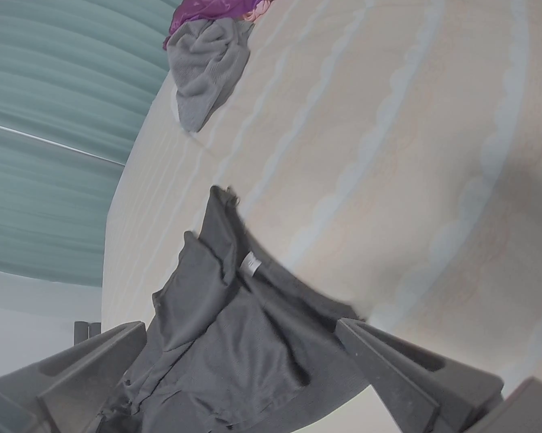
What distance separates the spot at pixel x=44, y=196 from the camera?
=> About 1.096 m from the camera.
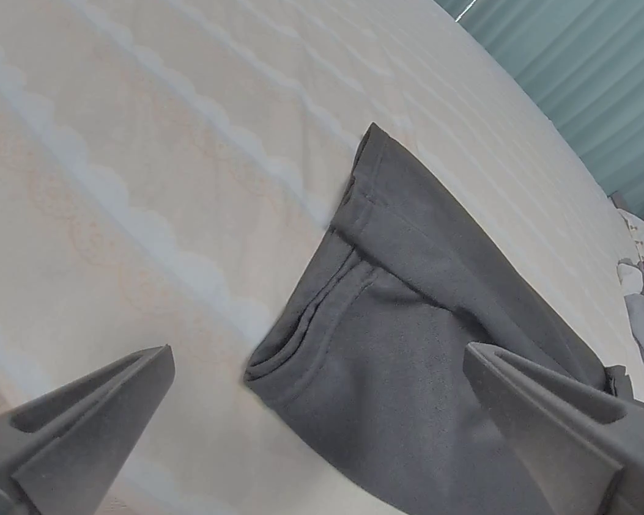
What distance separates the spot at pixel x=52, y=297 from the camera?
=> About 0.096 m from the camera.
